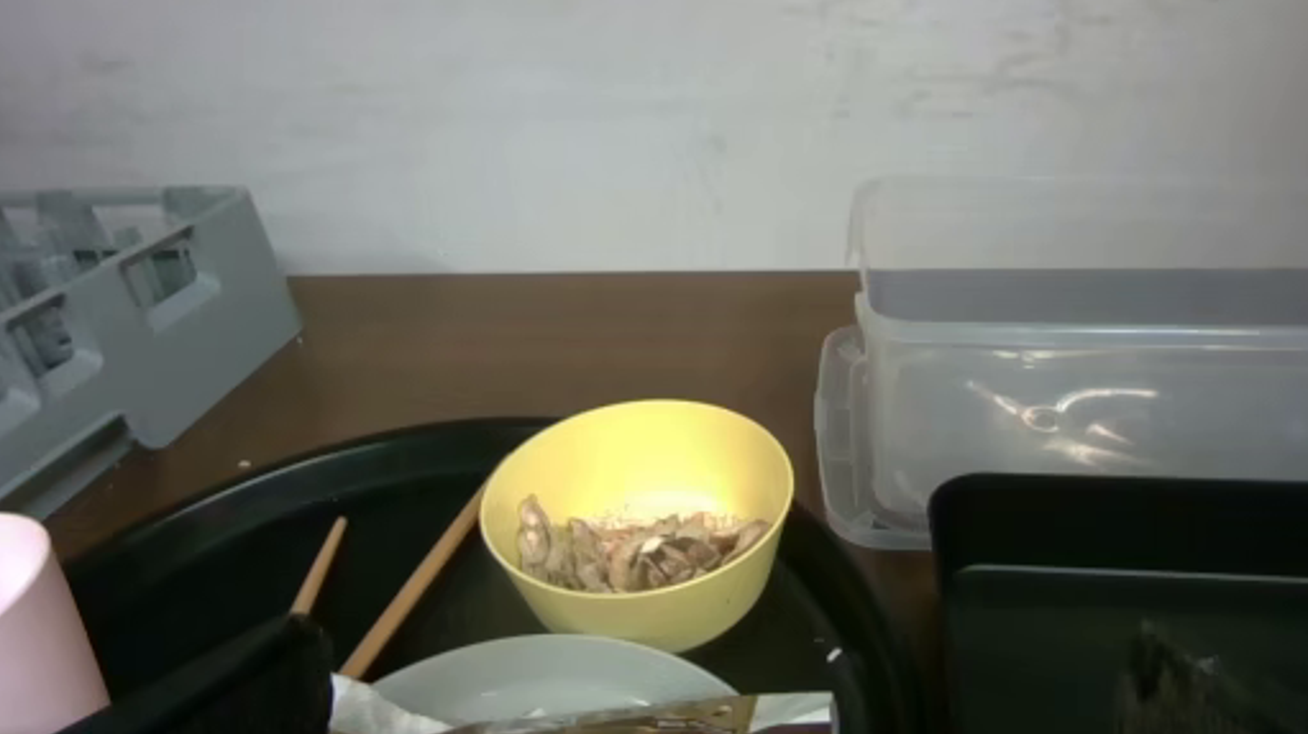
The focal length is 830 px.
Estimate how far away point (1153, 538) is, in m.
0.32
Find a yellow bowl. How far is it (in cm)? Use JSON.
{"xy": [638, 461], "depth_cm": 36.8}
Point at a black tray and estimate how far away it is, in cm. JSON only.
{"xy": [190, 579], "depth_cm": 36.4}
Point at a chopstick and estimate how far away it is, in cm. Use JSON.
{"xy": [382, 630], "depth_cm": 32.0}
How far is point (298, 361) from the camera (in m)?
0.54
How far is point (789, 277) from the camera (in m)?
0.62
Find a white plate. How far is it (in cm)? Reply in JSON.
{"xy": [502, 679], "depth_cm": 28.6}
